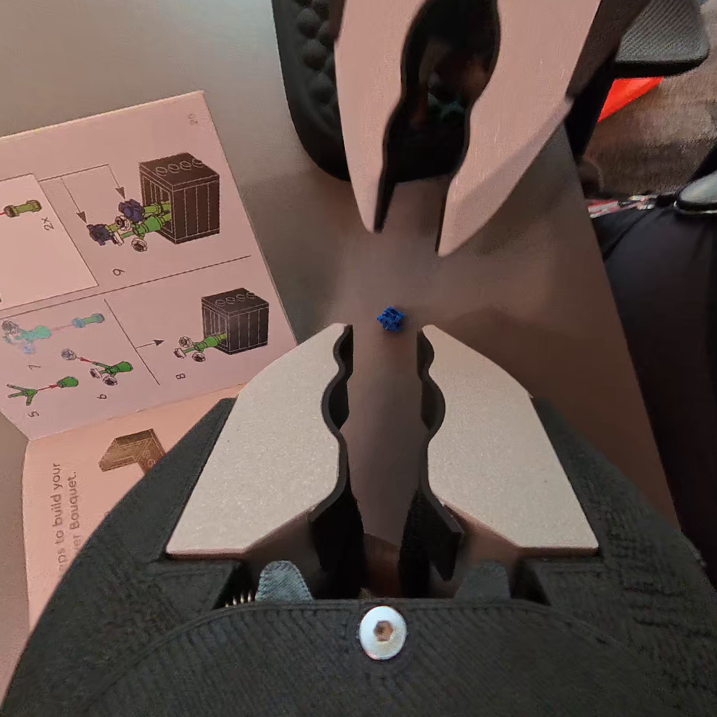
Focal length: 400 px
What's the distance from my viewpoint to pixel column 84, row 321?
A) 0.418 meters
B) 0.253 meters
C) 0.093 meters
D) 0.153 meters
D

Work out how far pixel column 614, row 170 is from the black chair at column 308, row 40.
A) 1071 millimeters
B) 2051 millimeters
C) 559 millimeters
A

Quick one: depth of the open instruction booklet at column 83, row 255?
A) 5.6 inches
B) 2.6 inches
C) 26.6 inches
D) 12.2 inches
A

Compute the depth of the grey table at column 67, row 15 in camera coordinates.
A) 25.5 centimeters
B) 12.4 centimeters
A

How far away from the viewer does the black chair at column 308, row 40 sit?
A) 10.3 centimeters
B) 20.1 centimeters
B

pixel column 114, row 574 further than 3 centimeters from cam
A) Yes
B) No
A

